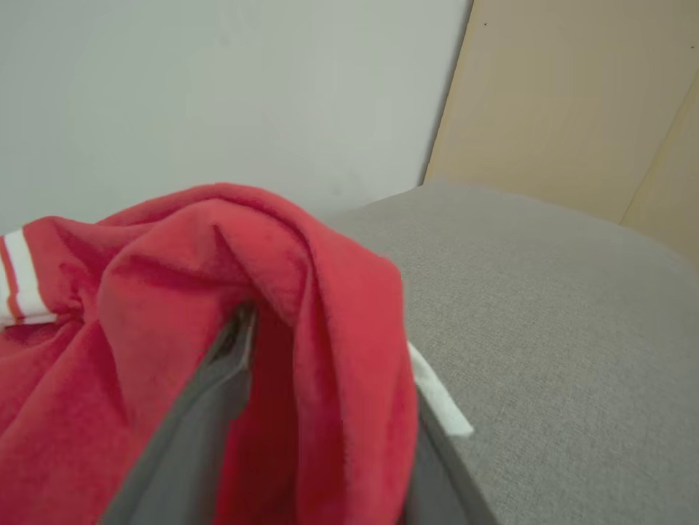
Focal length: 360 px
Input: What's the z-distance of the spot at (362, 106) from the camera?
Output: around 79.0 cm
Input: Depth to the spot at (147, 31), please.
Output: around 40.9 cm
Input: Determine the distance from the spot at (147, 31) to the spot at (164, 42).
Output: around 2.3 cm
Input: How big is the depth gap between the spot at (614, 116) and the spot at (164, 42)?
Output: around 30.2 cm
Input: From where the camera sits, does the spot at (421, 82) lie nearer than the spot at (371, 58)? Write 1 for yes and 0 for no.
Output: 0
Input: Find the distance between the spot at (362, 106) and the spot at (421, 82).
Output: around 20.3 cm
